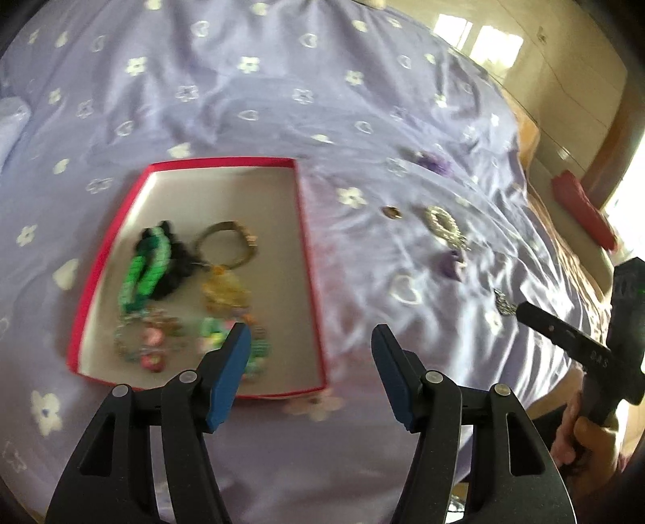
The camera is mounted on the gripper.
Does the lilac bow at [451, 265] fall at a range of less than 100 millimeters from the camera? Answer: No.
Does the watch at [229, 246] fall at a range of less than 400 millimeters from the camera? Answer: Yes.
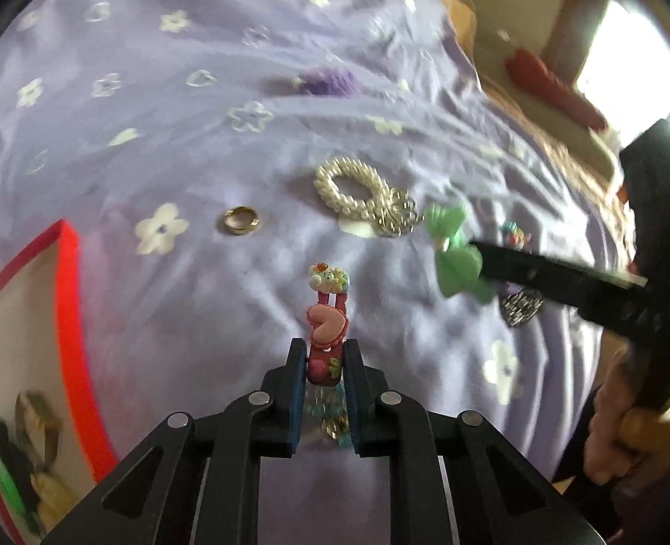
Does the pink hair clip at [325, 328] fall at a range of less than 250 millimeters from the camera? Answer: Yes.
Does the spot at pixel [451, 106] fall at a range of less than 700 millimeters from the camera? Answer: Yes.
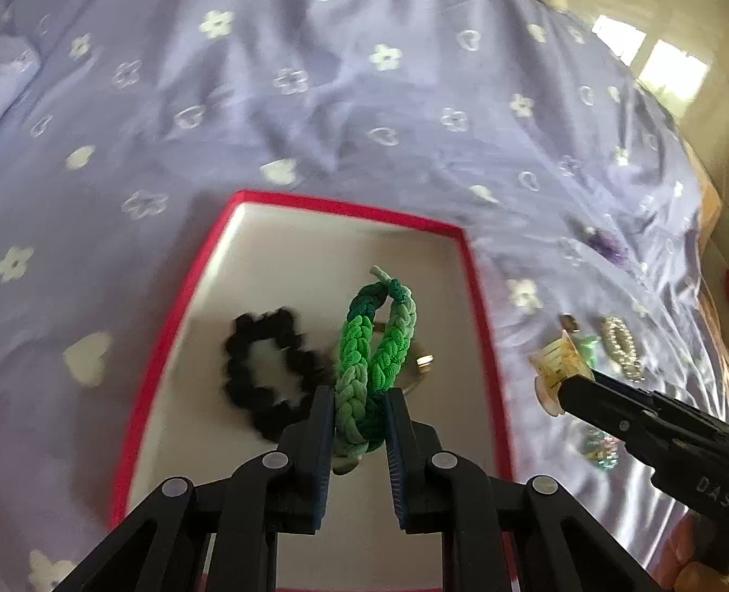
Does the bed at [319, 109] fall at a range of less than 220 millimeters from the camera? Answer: No.
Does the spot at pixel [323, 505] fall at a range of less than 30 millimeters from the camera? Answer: No.
